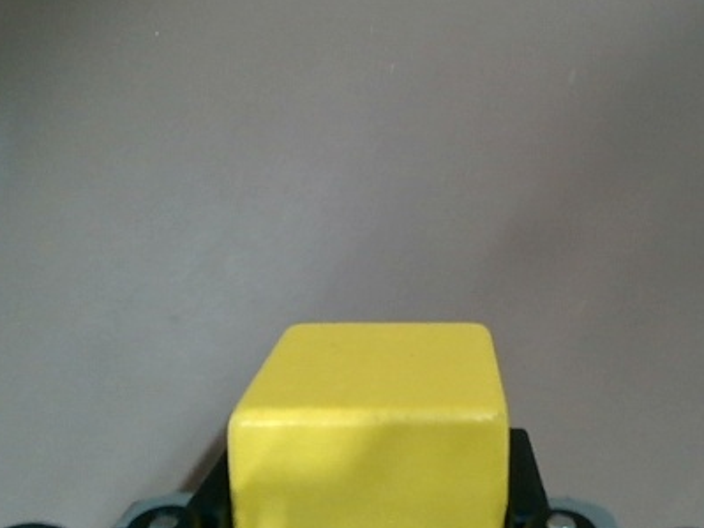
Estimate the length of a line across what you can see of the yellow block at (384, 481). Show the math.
Real size ~ 5.3 cm
Edge pixels: (232, 481), (507, 481)
Size in the image = 507 - 232 = 275 px
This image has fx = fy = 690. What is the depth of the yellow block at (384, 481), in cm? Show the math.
Distance = focal length * real size / size in the image = 690 * 5.3 / 275 = 13.3 cm
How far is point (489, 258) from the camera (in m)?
0.566
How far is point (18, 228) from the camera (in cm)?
55.9
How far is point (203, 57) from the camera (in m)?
0.549
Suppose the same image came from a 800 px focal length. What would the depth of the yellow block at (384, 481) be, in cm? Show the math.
Distance = focal length * real size / size in the image = 800 * 5.3 / 275 = 15.4 cm
